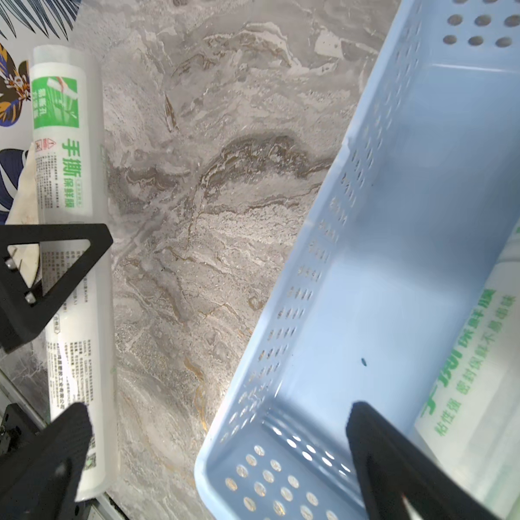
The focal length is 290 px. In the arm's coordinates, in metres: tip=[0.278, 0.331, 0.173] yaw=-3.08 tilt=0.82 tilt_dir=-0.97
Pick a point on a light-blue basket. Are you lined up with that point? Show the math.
Light-blue basket: at (482, 73)
Going straight down, the gripper lands at: (320, 364)
Offset right in the picture ≈ 0.127 m
Offset up in the picture ≈ 0.198 m
Picture right, in the arm's axes = (cos(yaw), sin(yaw)) = (cos(-3.08), sin(-3.08)) = (-0.998, -0.062)
Picture up, in the arm's axes = (-sin(yaw), cos(yaw)) = (0.062, -0.998)
Move = offset right × picture right + offset up × picture up = 0.127 × (-0.998, -0.062) + 0.198 × (0.062, -0.998) = (-0.114, -0.205) m
Goal = tip + move = (0.278, 0.331) + (-0.114, -0.205) = (0.164, 0.126) m
Distance to move = √((-0.114)² + (-0.205)²) = 0.235 m
Lined up (within 0.02 m)? 0.235 ≥ 0.02, so no
